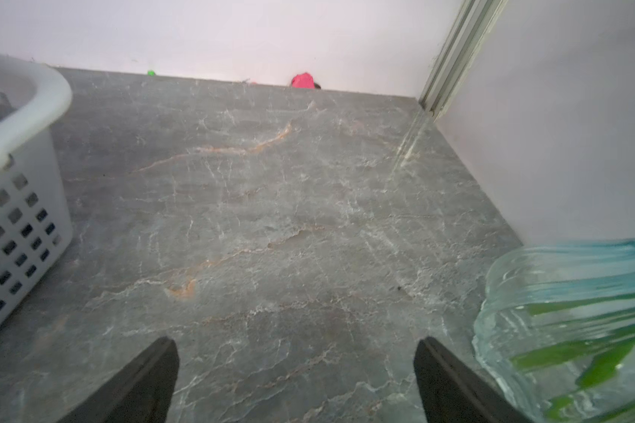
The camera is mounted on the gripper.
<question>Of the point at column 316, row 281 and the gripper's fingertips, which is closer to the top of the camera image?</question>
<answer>the point at column 316, row 281</answer>
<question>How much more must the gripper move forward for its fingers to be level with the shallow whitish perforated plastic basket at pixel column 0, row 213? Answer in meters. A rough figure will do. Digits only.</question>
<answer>0.05</answer>
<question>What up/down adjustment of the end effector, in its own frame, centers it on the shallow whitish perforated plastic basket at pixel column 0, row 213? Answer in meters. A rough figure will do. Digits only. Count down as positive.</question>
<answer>-0.03</answer>
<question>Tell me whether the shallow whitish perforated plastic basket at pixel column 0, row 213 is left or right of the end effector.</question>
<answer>left</answer>
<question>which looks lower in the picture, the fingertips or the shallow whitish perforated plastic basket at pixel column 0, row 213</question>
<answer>the fingertips</answer>
